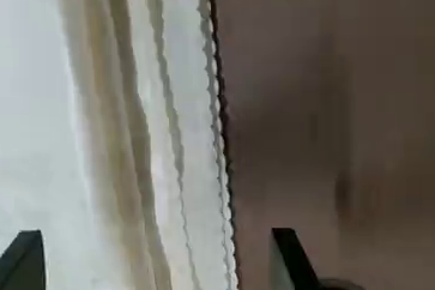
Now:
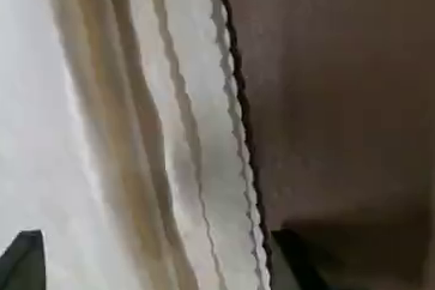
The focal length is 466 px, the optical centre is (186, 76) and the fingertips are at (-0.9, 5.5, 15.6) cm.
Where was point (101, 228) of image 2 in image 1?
[87, 226]
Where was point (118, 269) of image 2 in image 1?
[100, 262]
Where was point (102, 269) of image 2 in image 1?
[84, 263]
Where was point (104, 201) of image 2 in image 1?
[94, 204]
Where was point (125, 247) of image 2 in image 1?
[109, 242]
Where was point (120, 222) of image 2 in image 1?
[107, 220]
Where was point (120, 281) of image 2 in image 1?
[102, 275]
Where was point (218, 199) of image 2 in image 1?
[196, 202]
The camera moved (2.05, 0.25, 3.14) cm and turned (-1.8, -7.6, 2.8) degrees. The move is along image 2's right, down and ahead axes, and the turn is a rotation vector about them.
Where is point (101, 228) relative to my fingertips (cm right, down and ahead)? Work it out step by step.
In image 1: (87, 226)
Lens distortion: small
With the camera's turn undone = (87, 226) rotated by (1.8, 7.6, -2.8) degrees = (158, 210)
Parallax in x = 158 − 101 = 57 px
Pixels from centre = 158 − 186 = -28 px
Depth = (focal length × move right − pixels from centre × move ahead) / parallax = (466 × 2.05 − (-28) × 3.14) / 57 = (955.3 − (-87.92)) / 57 = 1043.22 / 57 = 18.3 cm
Right of the camera = (x − centre x) × depth / focal length = (101 − 186) × 18.3 / 466 = -3.3 cm
Down from the camera = (y − centre y) × depth / focal length = (228 − 76) × 18.3 / 466 = 6.0 cm
From the fingertips = (right, down, depth) − fingertips = (-3.3, 6.0, 18.3) − (-0.9, 5.5, 15.6) = (-2.4, 0.5, 2.7) cm
Between the fingers? no
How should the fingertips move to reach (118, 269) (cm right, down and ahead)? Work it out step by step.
In image 1: (100, 262)
Lens distortion: small
With the camera's turn undone = (100, 262) rotated by (1.8, 7.6, -2.8) degrees = (172, 245)
Parallax in x = 172 − 118 = 54 px
Pixels from centre = 172 − 186 = -14 px
Depth = (focal length × move right − pixels from centre × move ahead) / parallax = (466 × 2.05 − (-14) × 3.14) / 54 = (955.3 − (-43.96)) / 54 = 999.26 / 54 = 18.5 cm
Right of the camera = (x − centre x) × depth / focal length = (118 − 186) × 18.5 / 466 = -2.7 cm
Down from the camera = (y − centre y) × depth / focal length = (269 − 76) × 18.5 / 466 = 7.7 cm
From the fingertips = (right, down, depth) − fingertips = (-2.7, 7.7, 18.5) − (-0.9, 5.5, 15.6) = (-1.8, 2.2, 2.9) cm
Between the fingers? no
